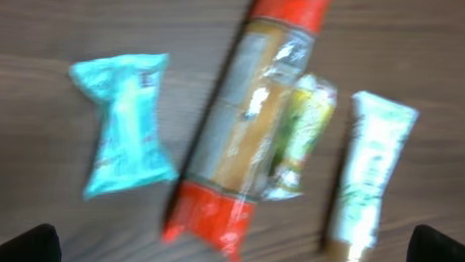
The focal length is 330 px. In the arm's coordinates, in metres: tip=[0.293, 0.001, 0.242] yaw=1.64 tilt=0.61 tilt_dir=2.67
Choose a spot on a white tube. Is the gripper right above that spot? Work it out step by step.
White tube: pixel (386, 118)
Spot straight below the gripper: (143, 175)
Offset right in the image ≈ 0.290 m
Offset up in the image ≈ 0.064 m
Image right, in the arm's axes = (cos(yaw), sin(yaw)) = (cos(1.64), sin(1.64)) = (-0.069, 0.998)
Image up, in the arm's axes = (-sin(yaw), cos(yaw)) = (-0.998, -0.069)
Move = offset right × image right + offset up × image up = 0.290 × (-0.069, 0.998) + 0.064 × (-0.998, -0.069) = (-0.084, 0.285) m
New position = tip + move = (0.293, 0.001) + (-0.084, 0.285) = (0.209, 0.286) m
Distance to move = √((-0.084)² + 0.285²) = 0.297 m
Lined up (within 0.02 m)? 0.297 ≥ 0.02, so no
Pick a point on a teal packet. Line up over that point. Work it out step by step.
Teal packet: pixel (119, 80)
Spot straight below the gripper: (143, 175)
Offset right in the image ≈ -0.024 m
Offset up in the image ≈ 0.086 m
Image right, in the arm's axes = (cos(yaw), sin(yaw)) = (cos(1.64), sin(1.64)) = (-0.069, 0.998)
Image up, in the arm's axes = (-sin(yaw), cos(yaw)) = (-0.998, -0.069)
Move = offset right × image right + offset up × image up = -0.024 × (-0.069, 0.998) + 0.086 × (-0.998, -0.069) = (-0.084, -0.030) m
New position = tip + move = (0.293, 0.001) + (-0.084, -0.030) = (0.209, -0.029) m
Distance to move = √((-0.084)² + (-0.030)²) = 0.089 m
Lined up already (within 0.02 m)? 0.089 ≥ 0.02, so no
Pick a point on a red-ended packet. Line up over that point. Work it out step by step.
Red-ended packet: pixel (219, 193)
Spot straight below the gripper: (143, 175)
Offset right in the image ≈ 0.068 m
Offset up in the image ≈ -0.017 m
Image right, in the arm's axes = (cos(yaw), sin(yaw)) = (cos(1.64), sin(1.64)) = (-0.069, 0.998)
Image up, in the arm's axes = (-sin(yaw), cos(yaw)) = (-0.998, -0.069)
Move = offset right × image right + offset up × image up = 0.068 × (-0.069, 0.998) + (-0.017) × (-0.998, -0.069) = (0.012, 0.069) m
New position = tip + move = (0.293, 0.001) + (0.012, 0.069) = (0.305, 0.070) m
Distance to move = √(0.012² + 0.069²) = 0.070 m
Lined up already (within 0.02 m)? 0.070 ≥ 0.02, so no
